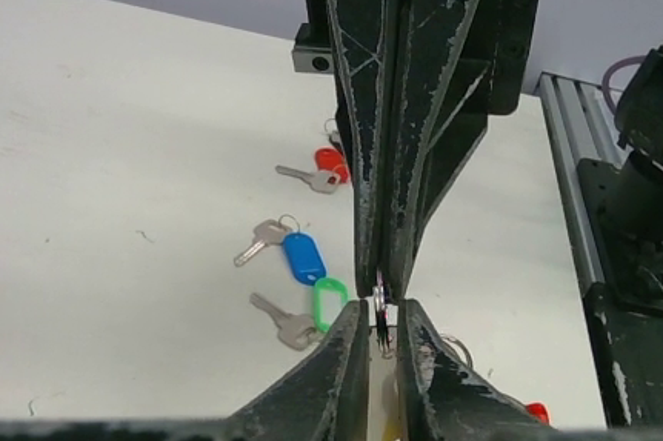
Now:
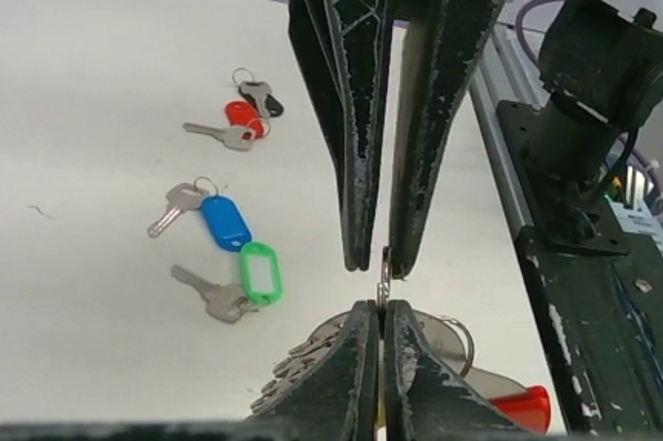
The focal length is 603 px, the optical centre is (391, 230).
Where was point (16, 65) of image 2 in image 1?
[139, 109]
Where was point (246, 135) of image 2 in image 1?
[332, 180]
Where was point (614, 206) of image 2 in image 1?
out of view
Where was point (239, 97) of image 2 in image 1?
[328, 144]
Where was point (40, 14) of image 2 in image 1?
[164, 66]
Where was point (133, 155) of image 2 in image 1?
[228, 192]
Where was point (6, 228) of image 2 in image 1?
[115, 248]
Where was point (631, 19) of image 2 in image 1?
out of view
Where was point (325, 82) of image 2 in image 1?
moved
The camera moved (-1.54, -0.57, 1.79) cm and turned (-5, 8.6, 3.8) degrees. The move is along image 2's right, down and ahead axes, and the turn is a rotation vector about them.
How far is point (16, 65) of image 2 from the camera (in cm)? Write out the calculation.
In image 1: (139, 109)
Lens distortion: small
Without the rotation = (139, 109) rotated by (5, -8.6, -3.8) degrees = (7, 63)
Shift in x = 7 − 16 = -9 px, too small to triangulate
Depth by eye ≈ 45.0 cm
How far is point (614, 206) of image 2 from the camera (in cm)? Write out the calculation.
In image 1: out of view, so can't triangulate
Depth by eye ≈ 49.8 cm
